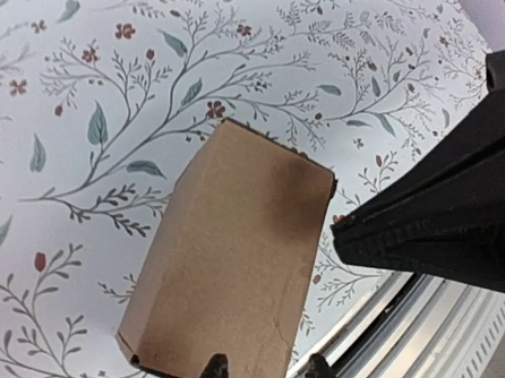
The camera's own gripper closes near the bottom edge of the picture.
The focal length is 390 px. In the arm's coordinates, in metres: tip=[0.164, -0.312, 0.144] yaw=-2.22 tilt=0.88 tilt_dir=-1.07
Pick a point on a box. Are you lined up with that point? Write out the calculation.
Box: at (223, 280)
Spot straight below the gripper: (161, 332)
Error right in the picture ~ 0.005 m
Error up in the picture ~ 0.029 m
Picture right, in the arm's axes = (cos(yaw), sin(yaw)) = (cos(-2.22), sin(-2.22)) = (-0.605, -0.797)
Picture up, in the arm's axes = (-sin(yaw), cos(yaw)) = (0.797, -0.605)
Move = error right * picture right + error up * picture up = 0.005 * (-0.605, -0.797) + 0.029 * (0.797, -0.605) = (0.020, -0.022) m
New position = tip + move = (0.164, -0.312) + (0.020, -0.022) = (0.184, -0.334) m
Length of the move = sqrt(0.020**2 + (-0.022)**2) = 0.030 m
Lined up (within 0.02 m)? 0.030 >= 0.02, so no
